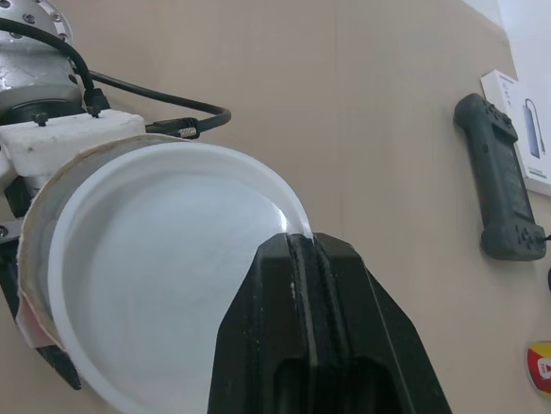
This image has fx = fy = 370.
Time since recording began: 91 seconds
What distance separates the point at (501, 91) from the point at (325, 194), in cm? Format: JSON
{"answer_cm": 38.7}

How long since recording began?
It has been 91 seconds since recording began.

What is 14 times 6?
14 times 6 is 84.

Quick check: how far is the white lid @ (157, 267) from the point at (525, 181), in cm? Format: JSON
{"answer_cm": 55.5}

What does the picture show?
A dark gripper is at a round white dish or lid above a beige surface, with part of a robot arm on the left and a dark handheld device and a white box on the right.

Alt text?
Robot gripper at a round white dish

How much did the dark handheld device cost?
Can't tell from the photo

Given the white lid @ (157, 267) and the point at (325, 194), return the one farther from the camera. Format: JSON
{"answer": "point at (325, 194)"}

